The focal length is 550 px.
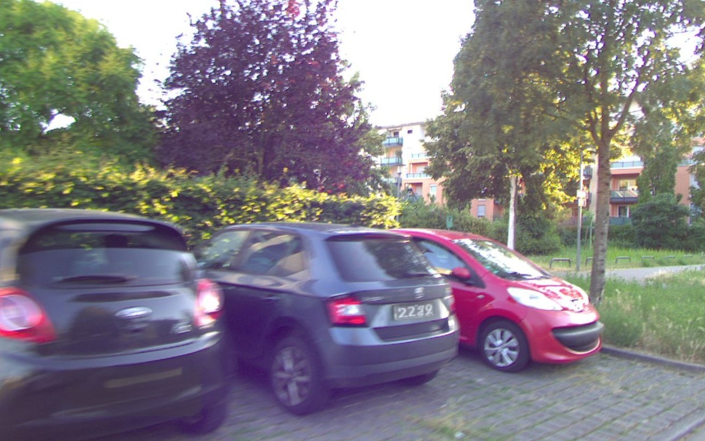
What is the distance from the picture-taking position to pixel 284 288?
14.4ft

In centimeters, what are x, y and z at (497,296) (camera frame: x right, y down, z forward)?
(159, 81, 605)

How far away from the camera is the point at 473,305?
623 centimetres

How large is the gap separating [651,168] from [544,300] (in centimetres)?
5318

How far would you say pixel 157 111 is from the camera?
13143 millimetres

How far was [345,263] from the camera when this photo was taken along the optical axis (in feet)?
13.9

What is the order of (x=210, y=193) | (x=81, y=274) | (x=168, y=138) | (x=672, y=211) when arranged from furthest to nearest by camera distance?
(x=672, y=211) > (x=168, y=138) > (x=210, y=193) > (x=81, y=274)

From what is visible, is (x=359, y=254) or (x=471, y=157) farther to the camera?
(x=471, y=157)

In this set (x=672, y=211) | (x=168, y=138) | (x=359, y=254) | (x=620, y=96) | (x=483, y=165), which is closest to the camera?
(x=359, y=254)

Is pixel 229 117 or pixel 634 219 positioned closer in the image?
pixel 229 117

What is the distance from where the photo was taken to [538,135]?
27.1 ft

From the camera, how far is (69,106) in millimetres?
10678

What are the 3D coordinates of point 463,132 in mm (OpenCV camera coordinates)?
(1854, -1413, 9300)

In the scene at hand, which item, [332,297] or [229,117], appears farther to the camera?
[229,117]

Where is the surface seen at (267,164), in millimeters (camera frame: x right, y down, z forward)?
(-2160, -1348, 13671)

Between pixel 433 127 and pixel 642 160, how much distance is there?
145 ft

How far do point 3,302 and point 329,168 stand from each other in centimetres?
1213

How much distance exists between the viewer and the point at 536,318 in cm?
577

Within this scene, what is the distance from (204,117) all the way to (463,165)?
47.2 ft

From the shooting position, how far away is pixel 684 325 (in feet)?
22.2

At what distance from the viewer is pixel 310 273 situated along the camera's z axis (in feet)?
14.3

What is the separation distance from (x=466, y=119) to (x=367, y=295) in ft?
20.0

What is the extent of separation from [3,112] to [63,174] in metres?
3.38
